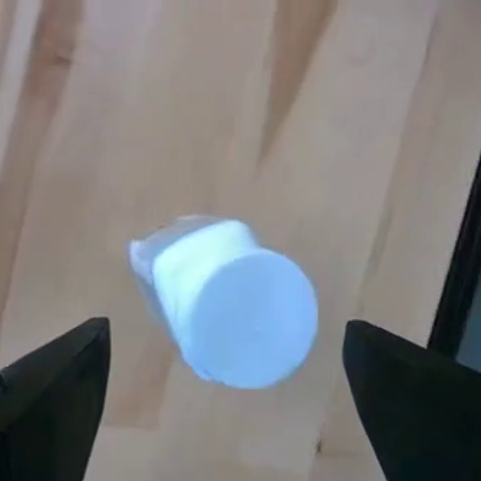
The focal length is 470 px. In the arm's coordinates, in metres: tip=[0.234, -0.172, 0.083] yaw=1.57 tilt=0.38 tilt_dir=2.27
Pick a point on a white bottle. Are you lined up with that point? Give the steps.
White bottle: pixel (228, 291)
Where the gripper would land: (200, 316)
Offset right in the image ≈ 0.008 m
Offset up in the image ≈ 0.008 m
Image right, in the arm's axes = (cos(yaw), sin(yaw)) = (cos(1.57), sin(1.57)) = (0.001, 1.000)
Image up, in the arm's axes = (-sin(yaw), cos(yaw)) = (-1.000, 0.001)
Move = offset right × image right + offset up × image up = 0.008 × (0.001, 1.000) + 0.008 × (-1.000, 0.001) = (-0.008, 0.008) m
Goal = tip + move = (0.234, -0.172) + (-0.008, 0.008) = (0.226, -0.164) m
Length of the move = √((-0.008)² + 0.008²) = 0.011 m
Lined up (within 0.02 m)? 0.011 < 0.02, so yes
